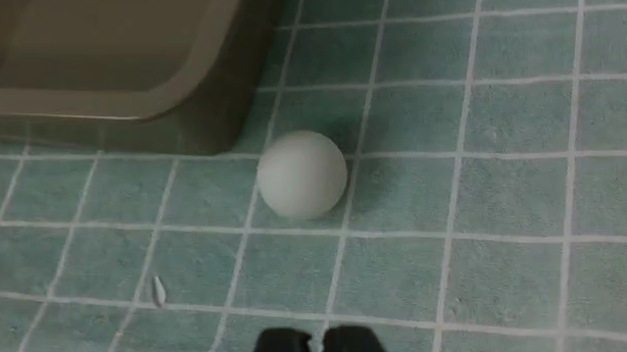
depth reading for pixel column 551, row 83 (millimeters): 428
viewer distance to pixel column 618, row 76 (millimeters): 417
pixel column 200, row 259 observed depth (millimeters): 442
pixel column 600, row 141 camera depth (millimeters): 404
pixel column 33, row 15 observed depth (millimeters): 568
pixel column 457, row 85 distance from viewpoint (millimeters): 444
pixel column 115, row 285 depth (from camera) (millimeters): 451
